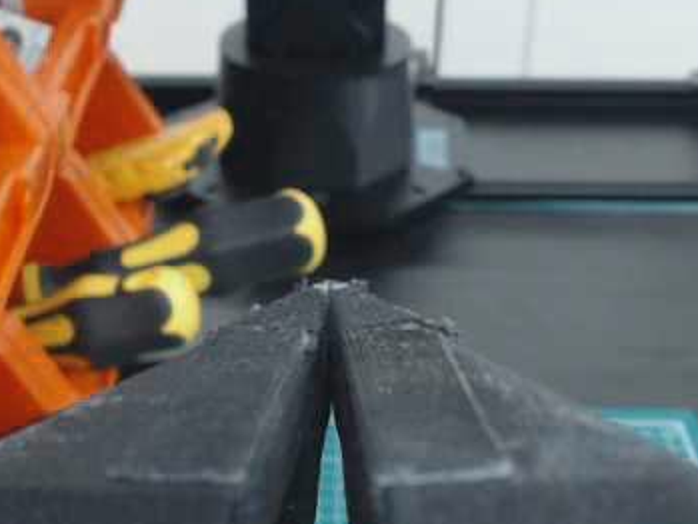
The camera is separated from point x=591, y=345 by 66.9 cm.
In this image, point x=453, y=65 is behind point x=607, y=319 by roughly 121.1 cm.
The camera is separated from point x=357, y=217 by 74.0 cm.
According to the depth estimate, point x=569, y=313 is 69.3 cm from the camera.
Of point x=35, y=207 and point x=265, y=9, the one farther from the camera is point x=265, y=9.
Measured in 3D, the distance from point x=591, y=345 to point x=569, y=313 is 3.0 cm.
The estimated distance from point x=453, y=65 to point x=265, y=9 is 120.2 cm.
